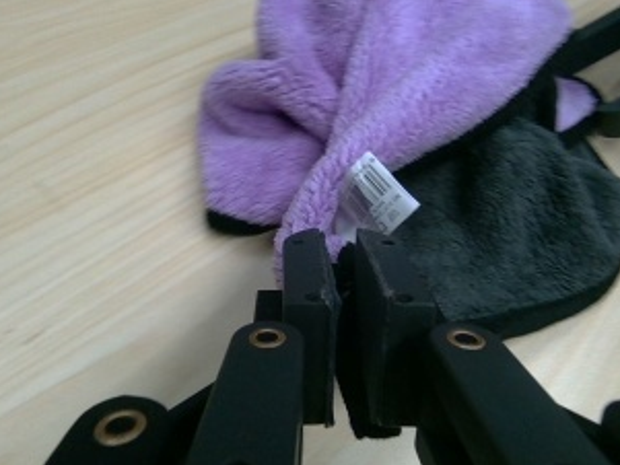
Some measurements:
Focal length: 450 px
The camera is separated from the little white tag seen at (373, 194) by 15.7 cm.
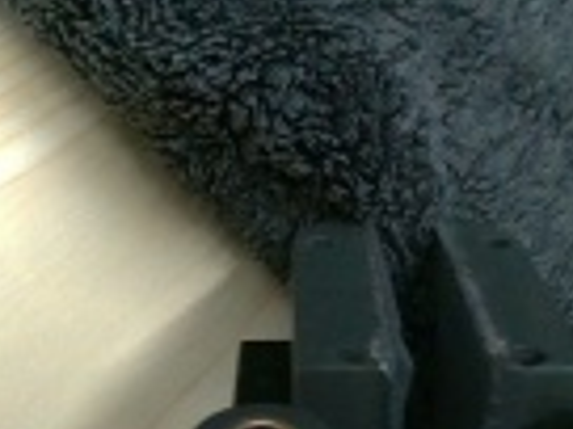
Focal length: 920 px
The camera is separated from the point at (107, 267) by 11.8 cm.
